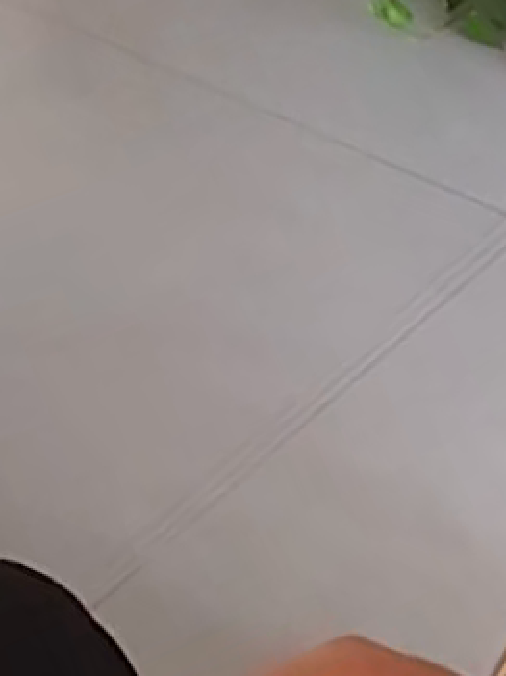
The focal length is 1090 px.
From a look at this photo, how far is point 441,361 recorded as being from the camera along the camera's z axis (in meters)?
1.147

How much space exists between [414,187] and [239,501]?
58.2 cm

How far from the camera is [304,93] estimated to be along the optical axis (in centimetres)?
162.7

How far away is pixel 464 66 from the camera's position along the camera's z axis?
153.8cm

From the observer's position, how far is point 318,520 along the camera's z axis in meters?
1.052

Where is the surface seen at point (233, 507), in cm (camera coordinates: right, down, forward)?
(-1.7, 15.3, 104.7)

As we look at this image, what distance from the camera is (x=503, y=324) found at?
1.178 meters

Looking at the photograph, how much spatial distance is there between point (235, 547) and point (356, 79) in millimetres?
811

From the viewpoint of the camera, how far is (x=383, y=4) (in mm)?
1592

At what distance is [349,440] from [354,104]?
66.2cm

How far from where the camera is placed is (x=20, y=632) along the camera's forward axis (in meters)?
0.494

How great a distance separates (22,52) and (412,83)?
0.877 meters

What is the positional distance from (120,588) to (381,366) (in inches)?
13.29

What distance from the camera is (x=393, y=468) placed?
3.536 ft

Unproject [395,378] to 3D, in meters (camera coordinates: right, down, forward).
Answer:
(0.147, 0.040, 1.135)

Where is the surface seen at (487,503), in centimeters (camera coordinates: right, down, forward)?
(22.3, 15.5, 105.9)

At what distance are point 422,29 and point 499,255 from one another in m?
0.506

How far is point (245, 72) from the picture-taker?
1.679 meters
